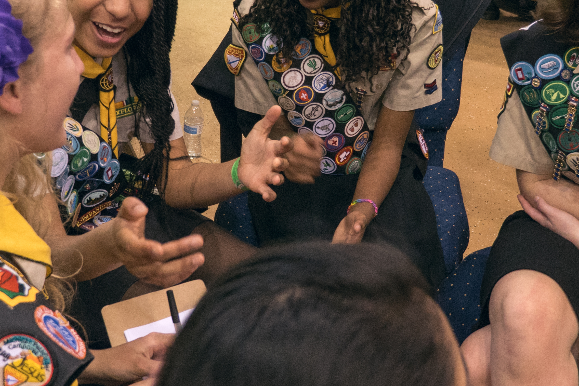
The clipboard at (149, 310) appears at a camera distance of 1.28 m.
